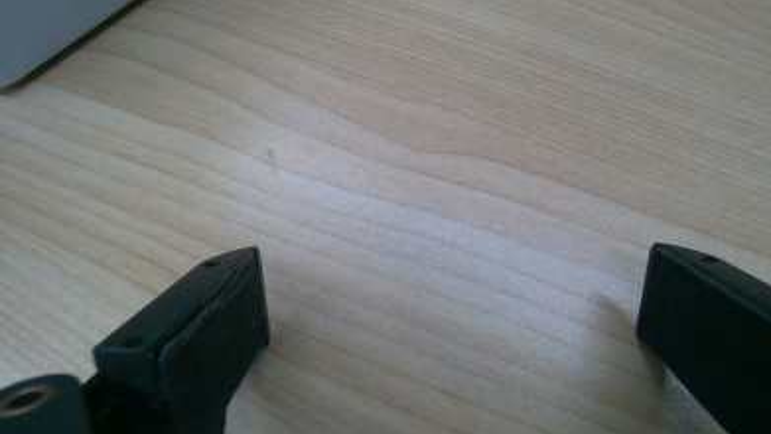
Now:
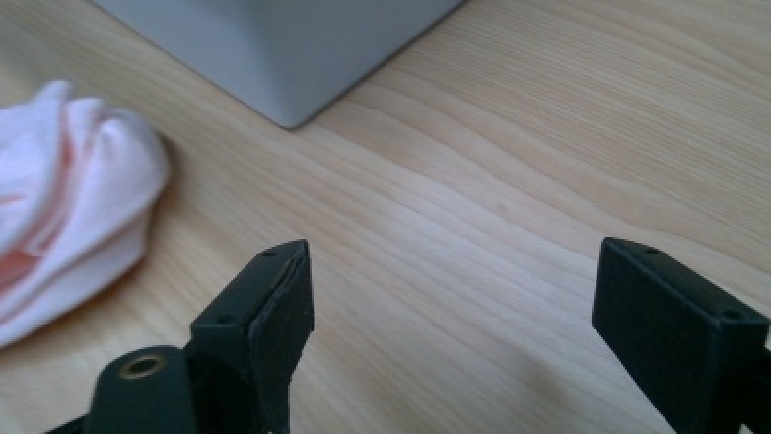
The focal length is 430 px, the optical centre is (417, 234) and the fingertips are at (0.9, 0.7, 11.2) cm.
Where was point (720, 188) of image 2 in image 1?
[520, 99]
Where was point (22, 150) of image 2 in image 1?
out of view
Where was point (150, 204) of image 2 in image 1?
out of view
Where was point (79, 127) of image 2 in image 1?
out of view
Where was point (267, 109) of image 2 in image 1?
out of view
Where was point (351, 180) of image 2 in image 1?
[84, 144]
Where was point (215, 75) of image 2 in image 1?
out of view
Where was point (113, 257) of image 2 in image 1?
out of view
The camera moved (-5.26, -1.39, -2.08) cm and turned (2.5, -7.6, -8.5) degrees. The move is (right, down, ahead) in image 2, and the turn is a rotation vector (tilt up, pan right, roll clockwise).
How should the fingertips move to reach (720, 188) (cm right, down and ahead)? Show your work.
Same point in image 1: (520, 99)
Lens distortion: small
Without the rotation = (520, 99) rotated by (-2.5, 7.6, 8.5) degrees = (599, 135)
Shift in x = 599 − 720 = -121 px
Pixels from centre = 599 − 417 = 182 px
Depth = (focal length × move right − pixels from centre × move ahead) ÷ shift = (430 × (-5.26) − 182 × (-2.08)) ÷ (-121) = (-2261.8 − (-378.56)) ÷ (-121) = -1883.24 ÷ (-121) = 15.6 cm
Right of the camera ≈ 11.2 cm
Down from the camera ≈ -1.7 cm
From the fingertips = (right, down, depth) − fingertips = (11.2, -1.7, 15.6) − (0.9, 0.7, 11.2) = (10.3, -2.4, 4.4) cm
Between the fingers? no
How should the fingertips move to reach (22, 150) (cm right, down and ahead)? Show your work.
Same point in image 1: out of view, so can't triangulate
Depth ≈ 13.9 cm
Right of the camera = (x − centre x) × depth ÷ focal length = (22 − 417) × 13.9 ÷ 430 = -12.8 cm
Down from the camera = (y − centre y) × depth ÷ focal length = (150 − 234) × 13.9 ÷ 430 = -2.7 cm
From the fingertips = (right, down, depth) − fingertips = (-12.8, -2.7, 13.9) − (0.9, 0.7, 11.2) = (-13.7, -3.4, 2.7) cm
Between the fingers? no
